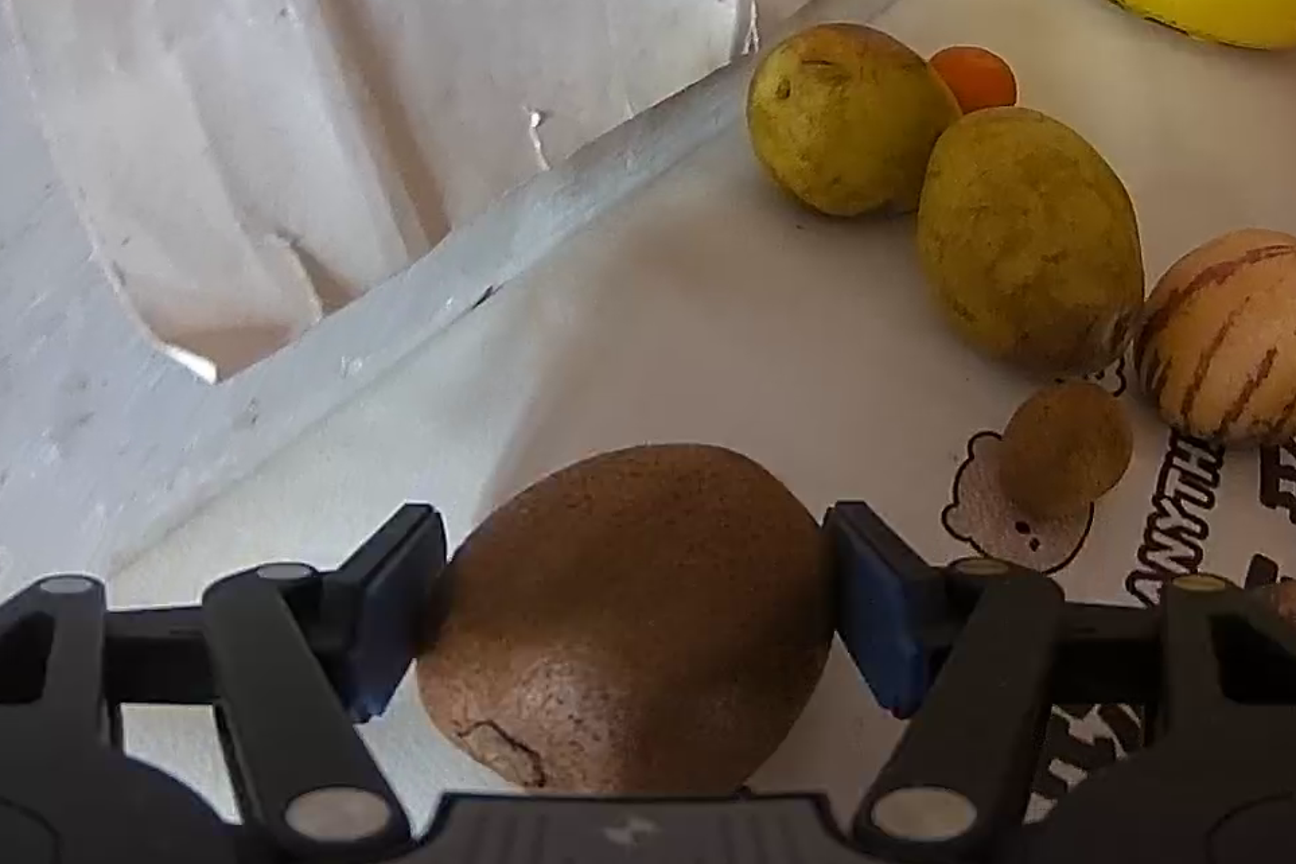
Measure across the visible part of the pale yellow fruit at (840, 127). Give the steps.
Actual size ≈ 4.9 cm
Edge pixels: (805, 203), (884, 34)
Size in pixels = sqrt((884 - 805)^2 + (203 - 34)^2) = 187 px
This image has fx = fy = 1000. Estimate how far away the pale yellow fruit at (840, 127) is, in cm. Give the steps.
Depth = focal length * actual size / size in pixels = 1000 * 4.9 / 187 = 26.2 cm
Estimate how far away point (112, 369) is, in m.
0.15
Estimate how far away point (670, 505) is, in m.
0.13
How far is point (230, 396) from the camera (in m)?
0.18
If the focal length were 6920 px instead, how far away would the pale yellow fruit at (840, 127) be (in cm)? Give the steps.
Depth = focal length * actual size / size in pixels = 6920 * 4.9 / 187 = 181.3 cm
